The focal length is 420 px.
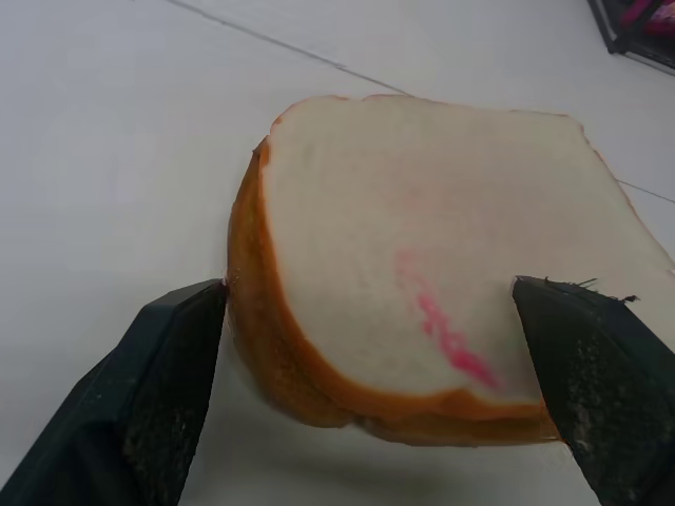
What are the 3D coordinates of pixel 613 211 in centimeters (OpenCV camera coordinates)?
(9.6, -1.6, 14.3)

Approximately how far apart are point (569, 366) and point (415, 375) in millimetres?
29

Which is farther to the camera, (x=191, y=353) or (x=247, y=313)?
(x=247, y=313)

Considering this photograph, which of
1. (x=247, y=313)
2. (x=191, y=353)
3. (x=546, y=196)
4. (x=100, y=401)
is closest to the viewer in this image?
(x=100, y=401)

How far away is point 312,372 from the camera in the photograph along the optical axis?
3.43 inches

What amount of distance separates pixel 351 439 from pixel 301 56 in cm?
16.7

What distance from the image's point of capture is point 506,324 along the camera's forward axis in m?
0.102

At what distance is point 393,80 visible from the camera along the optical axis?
208 millimetres

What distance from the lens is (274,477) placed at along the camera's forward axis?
0.097m

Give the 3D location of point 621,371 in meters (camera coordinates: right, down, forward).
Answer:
(0.044, 0.018, 0.063)

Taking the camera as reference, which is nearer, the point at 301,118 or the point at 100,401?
the point at 100,401

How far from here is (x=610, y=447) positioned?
66 mm

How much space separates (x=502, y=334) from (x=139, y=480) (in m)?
0.080

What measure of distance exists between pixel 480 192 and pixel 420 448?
76 millimetres

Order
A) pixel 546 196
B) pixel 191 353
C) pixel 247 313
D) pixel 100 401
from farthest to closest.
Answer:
pixel 546 196
pixel 247 313
pixel 191 353
pixel 100 401

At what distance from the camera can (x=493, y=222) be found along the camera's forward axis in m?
0.121

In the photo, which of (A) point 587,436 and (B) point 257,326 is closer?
(A) point 587,436

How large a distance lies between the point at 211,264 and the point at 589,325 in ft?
0.304

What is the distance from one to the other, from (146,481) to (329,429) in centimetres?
5.5

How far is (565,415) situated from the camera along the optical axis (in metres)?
0.078

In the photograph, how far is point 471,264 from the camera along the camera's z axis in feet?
0.361

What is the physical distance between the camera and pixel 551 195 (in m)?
0.137

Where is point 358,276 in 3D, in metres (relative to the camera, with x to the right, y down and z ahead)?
(0.005, 0.005, 0.097)
